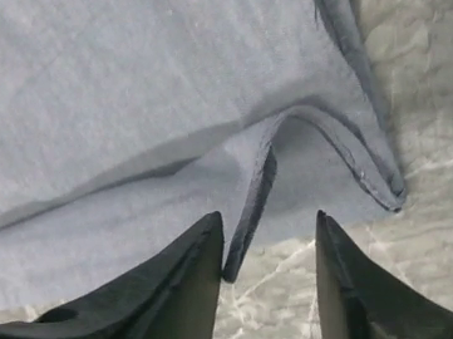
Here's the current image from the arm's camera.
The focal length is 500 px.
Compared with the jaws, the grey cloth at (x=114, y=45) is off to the left.
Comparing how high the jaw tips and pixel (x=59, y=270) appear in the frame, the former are higher.
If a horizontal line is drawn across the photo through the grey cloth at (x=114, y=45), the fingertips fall below it.
